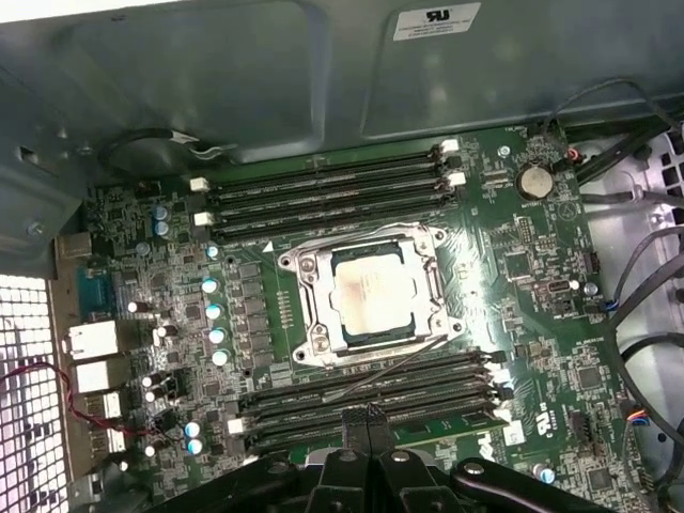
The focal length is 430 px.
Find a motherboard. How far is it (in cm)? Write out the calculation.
Position in the image: (414, 278)
Endpoints: (80, 386), (604, 314)
Span in the image = √((604 − 80)² + (386 − 314)²) = 529 px
True span ≈ 29.9 cm
Depth = focal length × true span / span in the image = 430 × 29.9 / 529 = 24.3 cm
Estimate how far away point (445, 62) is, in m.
0.19
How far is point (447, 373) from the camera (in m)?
0.25
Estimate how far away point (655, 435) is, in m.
0.26
